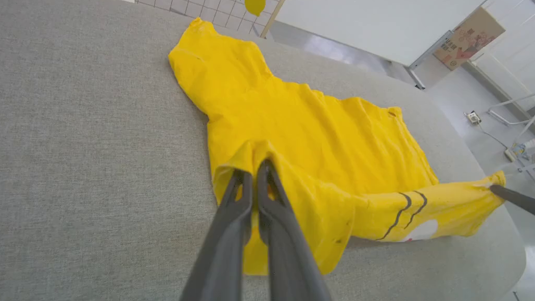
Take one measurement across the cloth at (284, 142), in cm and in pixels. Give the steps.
True size ≈ 37.1 cm
Edges: (174, 74), (436, 237)
Apparent size = √((436 - 174)² + (237 - 74)²) = 309 px
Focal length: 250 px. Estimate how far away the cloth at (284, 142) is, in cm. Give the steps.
Distance from the camera = focal length × true size / apparent size = 250 × 37.1 / 309 = 30.0 cm
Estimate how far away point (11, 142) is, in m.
0.193
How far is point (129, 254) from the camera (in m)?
0.190
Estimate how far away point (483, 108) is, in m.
2.265
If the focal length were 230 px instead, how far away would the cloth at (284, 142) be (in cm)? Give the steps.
Distance from the camera = focal length × true size / apparent size = 230 × 37.1 / 309 = 27.6 cm
